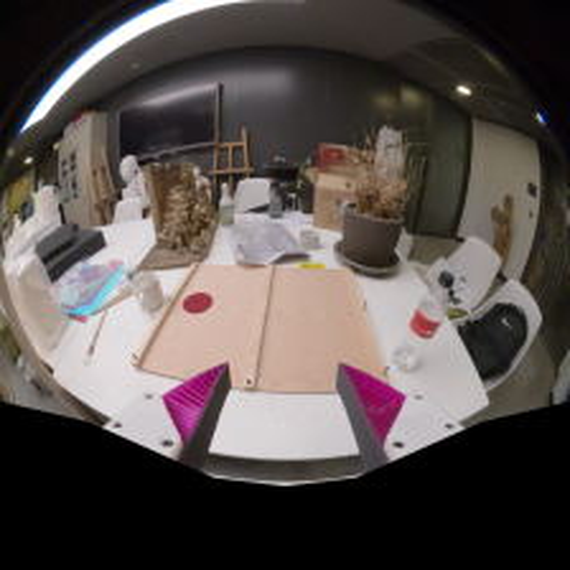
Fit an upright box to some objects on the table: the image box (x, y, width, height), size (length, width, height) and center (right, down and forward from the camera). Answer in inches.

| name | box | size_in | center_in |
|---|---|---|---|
| wooden board | [135, 265, 252, 129] | [21.4, 16.9, 0.7] | [-2.3, 2.8, 22.3] |

